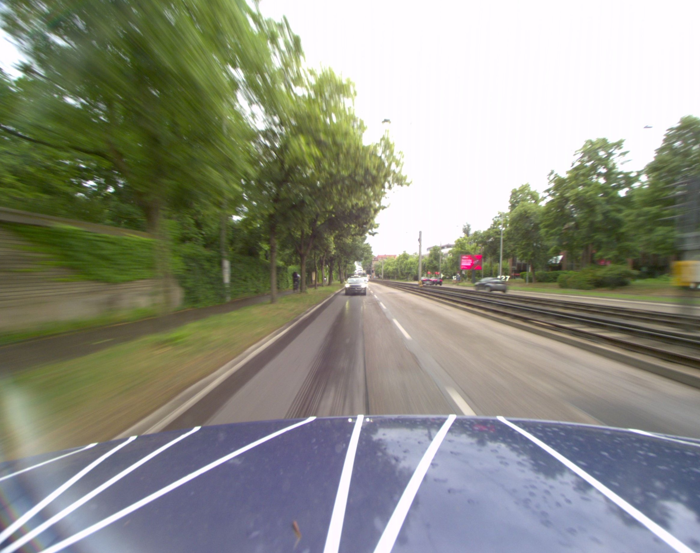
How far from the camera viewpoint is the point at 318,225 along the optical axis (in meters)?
21.3

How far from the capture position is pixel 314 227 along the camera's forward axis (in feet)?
62.0

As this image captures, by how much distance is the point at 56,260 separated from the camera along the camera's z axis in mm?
6394

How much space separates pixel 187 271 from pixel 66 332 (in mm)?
4603

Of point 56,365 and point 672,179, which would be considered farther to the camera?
point 672,179

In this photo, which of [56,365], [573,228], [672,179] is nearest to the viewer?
[56,365]

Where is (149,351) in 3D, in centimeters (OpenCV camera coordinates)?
(-363, 137, 509)

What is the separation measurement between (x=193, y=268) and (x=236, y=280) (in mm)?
4272

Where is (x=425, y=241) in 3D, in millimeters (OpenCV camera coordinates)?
(9829, -4469, 34788)

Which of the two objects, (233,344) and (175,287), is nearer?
(233,344)

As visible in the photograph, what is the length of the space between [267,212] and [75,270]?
5.26 m

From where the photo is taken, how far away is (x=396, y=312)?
37.4ft

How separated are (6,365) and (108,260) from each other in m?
3.54

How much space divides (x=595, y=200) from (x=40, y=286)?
1416 inches

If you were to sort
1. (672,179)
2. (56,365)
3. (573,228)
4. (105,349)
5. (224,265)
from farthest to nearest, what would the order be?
(573,228), (672,179), (224,265), (105,349), (56,365)

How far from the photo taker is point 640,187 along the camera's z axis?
839 inches

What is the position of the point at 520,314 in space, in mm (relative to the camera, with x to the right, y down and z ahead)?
(6955, 1549, 10753)

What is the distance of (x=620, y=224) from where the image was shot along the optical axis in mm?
24927

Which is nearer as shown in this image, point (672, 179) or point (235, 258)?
point (235, 258)

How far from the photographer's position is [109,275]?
7.66 m

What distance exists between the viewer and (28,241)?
5830 mm

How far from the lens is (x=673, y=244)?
19.0 metres

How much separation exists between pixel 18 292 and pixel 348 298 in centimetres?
1513
